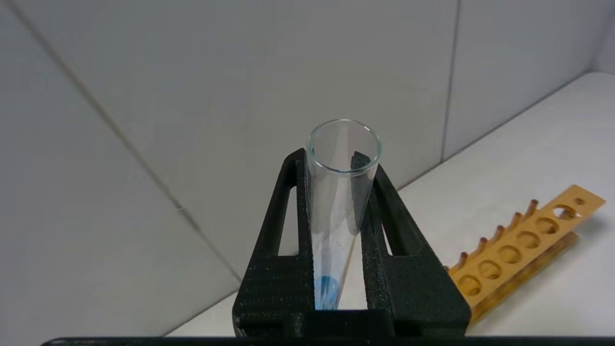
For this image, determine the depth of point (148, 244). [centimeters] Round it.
35
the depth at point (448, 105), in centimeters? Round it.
47
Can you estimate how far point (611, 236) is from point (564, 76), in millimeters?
351
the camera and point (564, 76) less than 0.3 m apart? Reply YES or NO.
NO.
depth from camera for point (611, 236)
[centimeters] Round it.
40
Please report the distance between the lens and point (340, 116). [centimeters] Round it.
38
